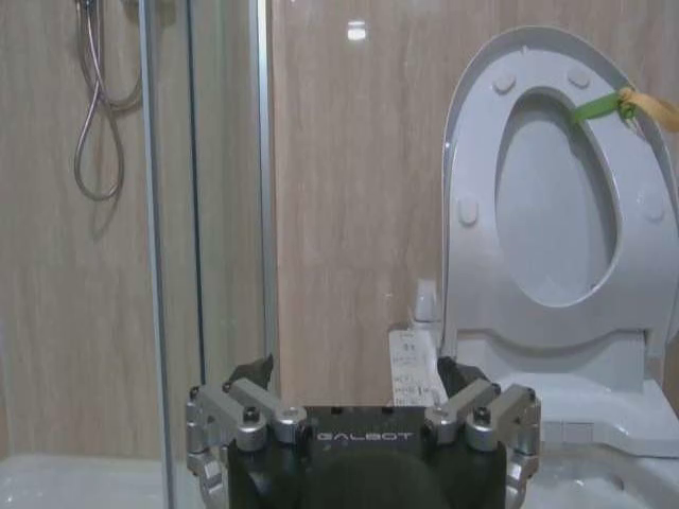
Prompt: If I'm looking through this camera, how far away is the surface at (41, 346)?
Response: 40.4 in.

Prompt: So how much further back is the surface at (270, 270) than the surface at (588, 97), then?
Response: 15.1 in.

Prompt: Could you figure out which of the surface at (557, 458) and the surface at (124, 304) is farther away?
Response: The surface at (124, 304).

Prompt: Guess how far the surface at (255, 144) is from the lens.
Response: 37.8 in.

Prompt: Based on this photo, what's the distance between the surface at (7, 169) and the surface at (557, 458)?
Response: 58.3 in.

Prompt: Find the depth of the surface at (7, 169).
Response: 39.3 in.

